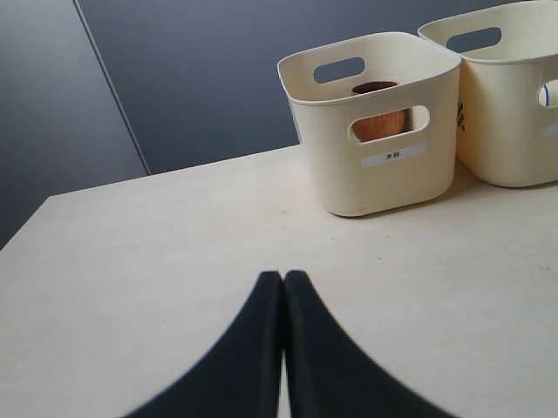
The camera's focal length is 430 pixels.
The difference in camera distance, the point at 50,32 minus the point at 329,137, is 52.3 centimetres.
The difference in camera distance, the point at 309,96 minus the point at 466,112, is 13.9 centimetres.
The difference in camera distance, the point at 486,135 minus the point at 264,323, is 39.3 centimetres.
The distance from the camera to the point at 98,261 comes out to 54.5 centimetres.
The Euclidean distance from the point at 98,261 to the point at 466,112 measures 48.1 centimetres.
